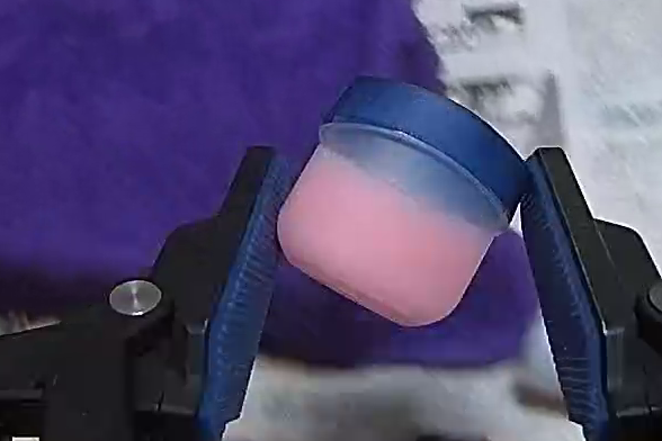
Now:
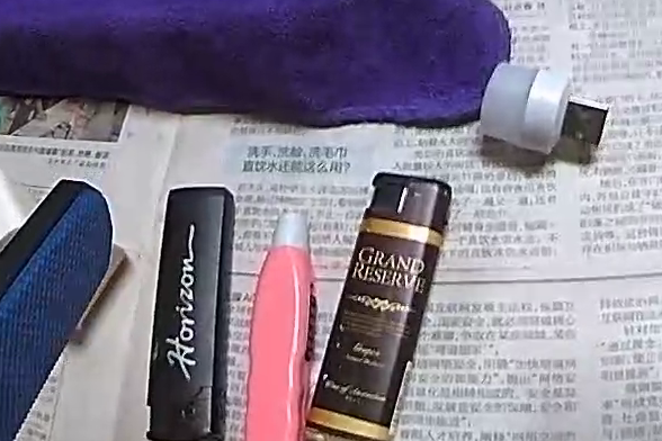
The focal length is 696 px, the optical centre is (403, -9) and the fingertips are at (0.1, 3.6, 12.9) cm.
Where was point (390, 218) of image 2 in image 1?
out of view
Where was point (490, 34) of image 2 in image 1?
[520, 272]
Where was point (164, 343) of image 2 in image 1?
out of view
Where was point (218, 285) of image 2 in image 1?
out of view
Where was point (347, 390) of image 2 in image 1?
out of view
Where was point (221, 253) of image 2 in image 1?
out of view
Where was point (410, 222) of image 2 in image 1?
out of view
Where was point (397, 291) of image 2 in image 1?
out of view
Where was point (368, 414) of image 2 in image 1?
out of view
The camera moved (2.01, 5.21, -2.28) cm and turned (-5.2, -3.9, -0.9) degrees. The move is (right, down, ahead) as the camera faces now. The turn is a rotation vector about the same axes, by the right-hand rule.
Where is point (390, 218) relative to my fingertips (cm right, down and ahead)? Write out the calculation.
Match in image 1: out of view, so can't triangulate
Depth by eye ≈ 18.3 cm
Right of the camera ≈ -0.4 cm
Down from the camera ≈ 6.2 cm
From the fingertips = (right, down, depth) − fingertips = (-0.4, 6.2, 18.3) − (0.1, 3.6, 12.9) = (-0.5, 2.6, 5.4) cm
Would closing now pinch that exact spot? no
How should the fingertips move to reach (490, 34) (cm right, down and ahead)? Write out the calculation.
Match in image 1: (520, 272)
Lens distortion: too large to triangulate
Depth by eye ≈ 21.4 cm
Right of the camera = (x − centre x) × depth / focal length = (490 − 403) × 21.4 / 696 = 2.7 cm
Down from the camera = (y − centre y) × depth / focal length = (34 − (-9)) × 21.4 / 696 = 1.3 cm
From the fingertips = (right, down, depth) − fingertips = (2.7, 1.3, 21.4) − (0.1, 3.6, 12.9) = (2.6, -2.3, 8.5) cm
Would closing now pinch that exact spot? no
